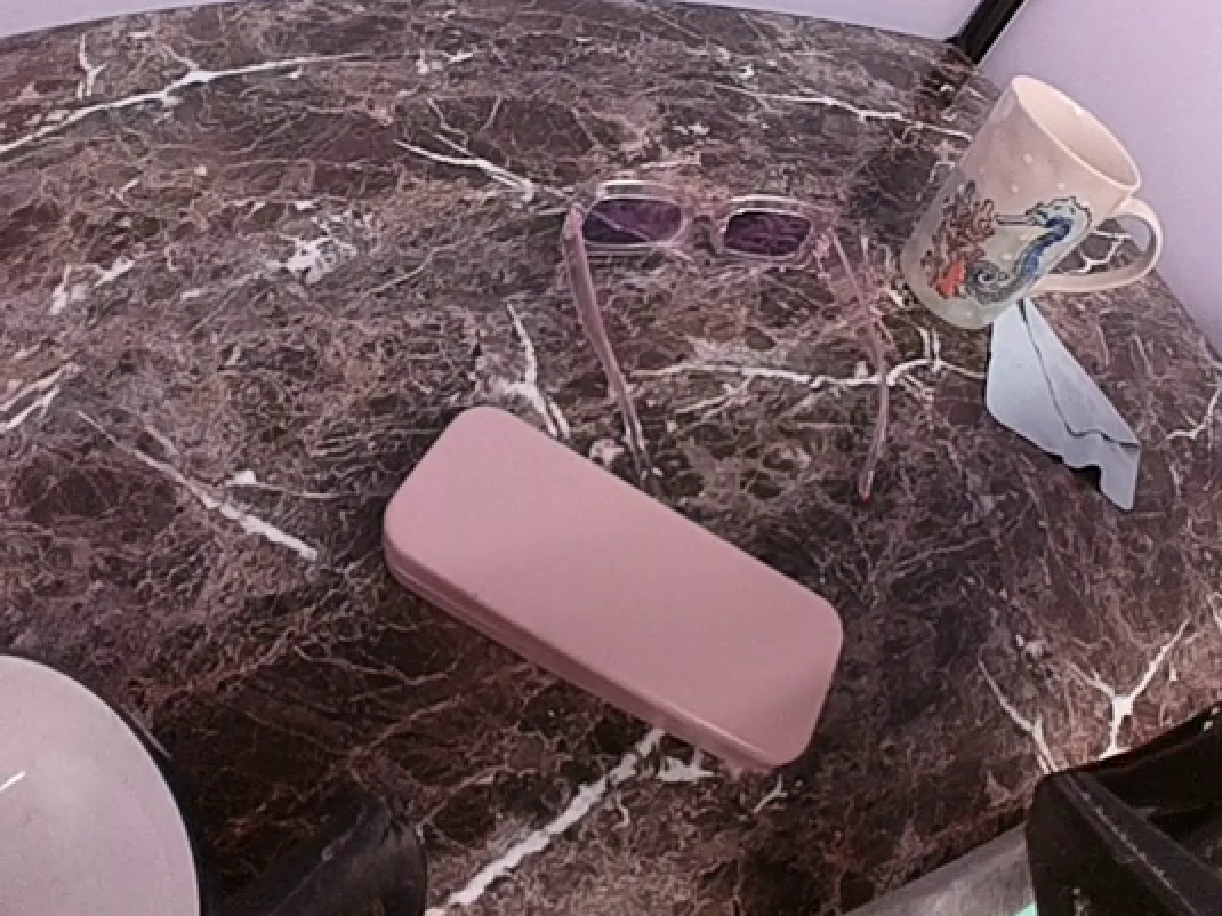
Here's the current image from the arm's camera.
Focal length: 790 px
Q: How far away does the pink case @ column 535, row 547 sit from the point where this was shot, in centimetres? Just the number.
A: 25.2
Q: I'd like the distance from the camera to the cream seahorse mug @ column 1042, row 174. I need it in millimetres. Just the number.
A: 369
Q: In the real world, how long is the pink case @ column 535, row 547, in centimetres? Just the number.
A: 16.1
